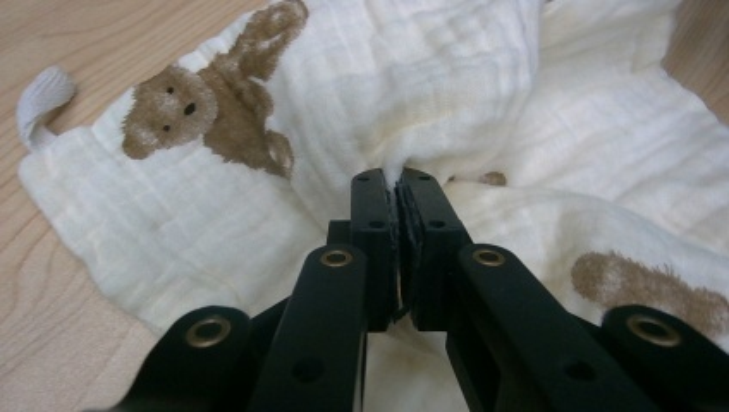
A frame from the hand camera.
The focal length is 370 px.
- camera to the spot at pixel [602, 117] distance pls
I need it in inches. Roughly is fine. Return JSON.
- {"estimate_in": 6}
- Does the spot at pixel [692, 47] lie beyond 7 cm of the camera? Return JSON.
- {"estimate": true}
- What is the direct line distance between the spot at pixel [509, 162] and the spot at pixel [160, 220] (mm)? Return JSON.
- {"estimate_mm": 115}
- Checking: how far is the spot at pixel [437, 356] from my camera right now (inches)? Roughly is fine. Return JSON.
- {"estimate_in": 4}
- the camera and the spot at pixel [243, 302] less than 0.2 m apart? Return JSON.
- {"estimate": true}
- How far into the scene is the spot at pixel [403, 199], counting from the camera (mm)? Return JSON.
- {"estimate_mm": 96}
